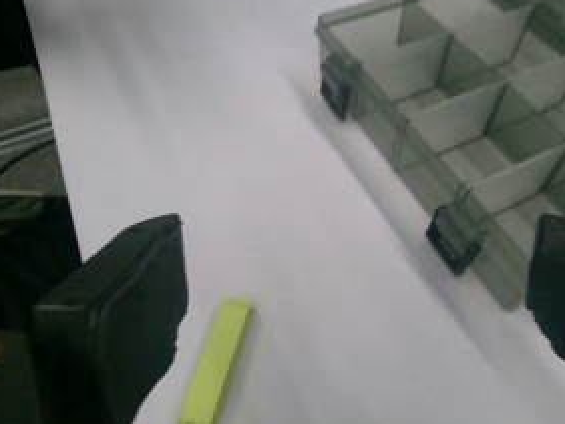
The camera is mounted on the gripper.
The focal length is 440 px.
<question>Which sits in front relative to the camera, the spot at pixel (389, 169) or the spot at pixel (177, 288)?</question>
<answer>spot at pixel (177, 288)</answer>
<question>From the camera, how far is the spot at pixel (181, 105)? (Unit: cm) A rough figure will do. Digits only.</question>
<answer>29</answer>
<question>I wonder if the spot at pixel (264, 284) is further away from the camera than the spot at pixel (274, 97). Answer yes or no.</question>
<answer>no</answer>
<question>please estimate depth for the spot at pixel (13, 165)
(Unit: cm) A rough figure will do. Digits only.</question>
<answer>114</answer>
